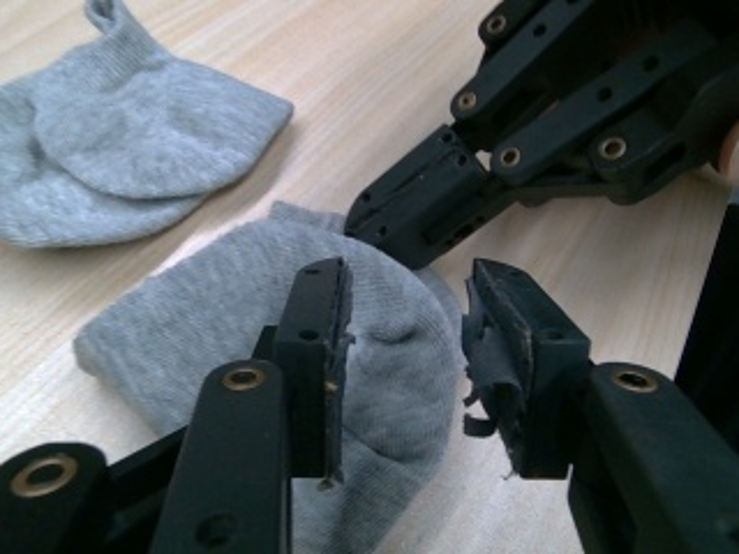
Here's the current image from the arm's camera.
<question>Of point (659, 35) and point (125, 183), which is a longer way from the camera?
(A) point (659, 35)
(B) point (125, 183)</question>
<answer>B</answer>
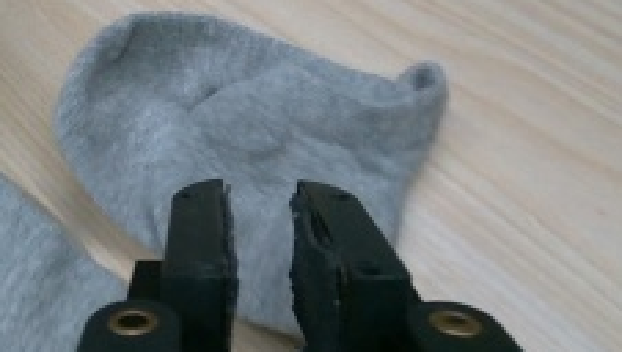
<question>Of point (383, 312) and point (6, 160), which is a longer way from the camera?
(A) point (383, 312)
(B) point (6, 160)</question>
<answer>B</answer>
